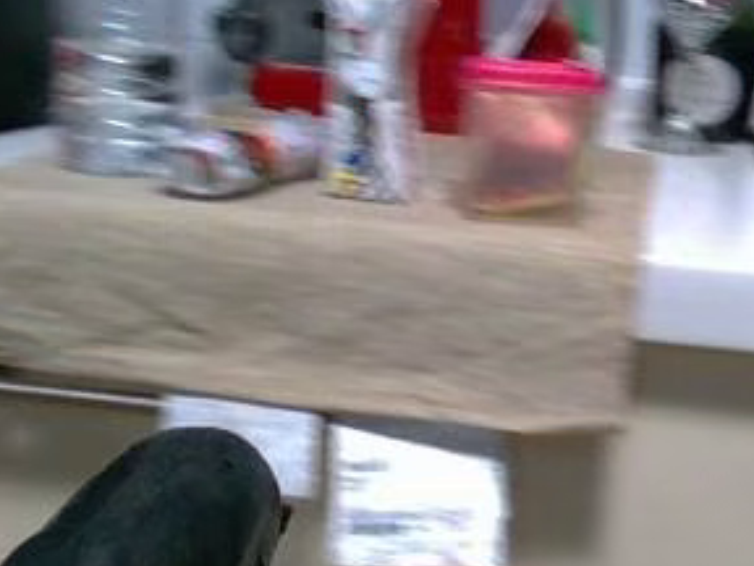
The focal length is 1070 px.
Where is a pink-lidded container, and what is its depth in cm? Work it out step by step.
Location: (530, 113)
Edges: (532, 61), (532, 213)
Size in the image = 213 - 61 = 152 px
Real size ≈ 6.5 cm
Distance from the camera = focal length · real size / size in the image = 1070 · 6.5 / 152 = 45.8 cm
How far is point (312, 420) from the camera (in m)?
0.455
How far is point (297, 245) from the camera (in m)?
0.444
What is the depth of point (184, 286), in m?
0.454
